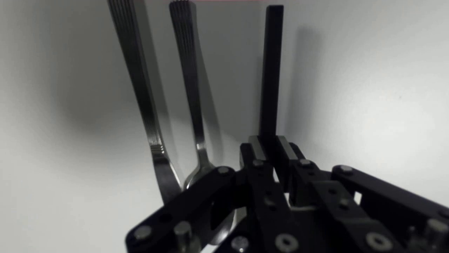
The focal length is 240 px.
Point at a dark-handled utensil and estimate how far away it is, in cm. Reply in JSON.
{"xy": [271, 70], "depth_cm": 15.5}
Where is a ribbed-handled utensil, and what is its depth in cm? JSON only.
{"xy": [136, 80], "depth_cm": 17.1}
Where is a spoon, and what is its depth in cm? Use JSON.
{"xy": [191, 80], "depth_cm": 17.1}
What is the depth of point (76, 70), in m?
0.175
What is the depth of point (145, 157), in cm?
19.5
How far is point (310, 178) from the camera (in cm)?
11.2
